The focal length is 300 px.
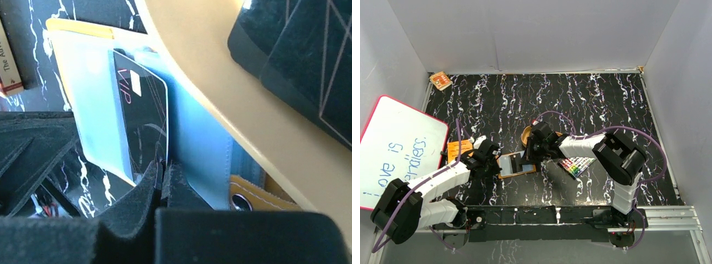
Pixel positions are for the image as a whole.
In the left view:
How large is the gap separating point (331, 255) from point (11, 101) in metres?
0.353

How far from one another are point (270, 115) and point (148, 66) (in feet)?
0.267

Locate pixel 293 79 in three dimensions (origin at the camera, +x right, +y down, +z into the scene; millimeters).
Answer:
(26, -12, 67)

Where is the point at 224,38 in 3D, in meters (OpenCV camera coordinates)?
(0.013, -0.024, 0.078)

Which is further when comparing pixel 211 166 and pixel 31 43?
pixel 31 43

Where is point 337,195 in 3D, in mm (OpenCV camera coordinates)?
(34, 13, 63)

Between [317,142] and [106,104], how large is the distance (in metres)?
0.131

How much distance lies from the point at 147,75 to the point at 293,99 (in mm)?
83

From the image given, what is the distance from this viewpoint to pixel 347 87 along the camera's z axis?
60 mm

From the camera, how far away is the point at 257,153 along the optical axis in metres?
0.065

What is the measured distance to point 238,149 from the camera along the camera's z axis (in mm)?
121

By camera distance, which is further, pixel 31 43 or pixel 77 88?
pixel 31 43

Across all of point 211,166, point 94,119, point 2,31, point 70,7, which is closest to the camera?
point 211,166

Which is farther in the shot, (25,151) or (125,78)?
(25,151)

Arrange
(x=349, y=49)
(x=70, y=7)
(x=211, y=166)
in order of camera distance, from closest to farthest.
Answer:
1. (x=349, y=49)
2. (x=211, y=166)
3. (x=70, y=7)

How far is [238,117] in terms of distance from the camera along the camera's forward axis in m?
0.068

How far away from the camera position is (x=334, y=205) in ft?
0.204

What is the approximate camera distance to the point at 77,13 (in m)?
0.168

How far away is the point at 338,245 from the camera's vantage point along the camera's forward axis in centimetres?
3.1

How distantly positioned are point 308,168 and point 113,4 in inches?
4.72

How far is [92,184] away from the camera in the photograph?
264mm

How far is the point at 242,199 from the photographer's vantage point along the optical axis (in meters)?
0.129

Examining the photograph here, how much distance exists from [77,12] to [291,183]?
0.152 m
